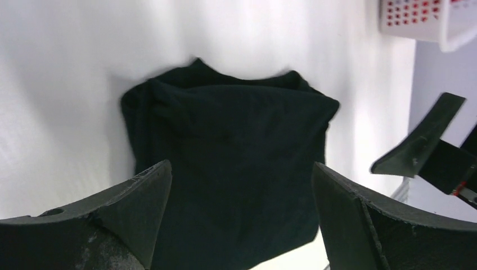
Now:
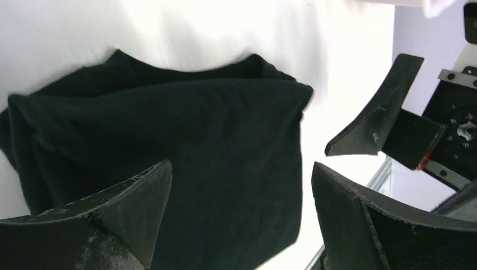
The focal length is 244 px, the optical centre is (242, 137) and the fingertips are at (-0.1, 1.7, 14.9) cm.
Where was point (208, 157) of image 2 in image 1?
[249, 148]
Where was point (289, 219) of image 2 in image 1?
[310, 215]
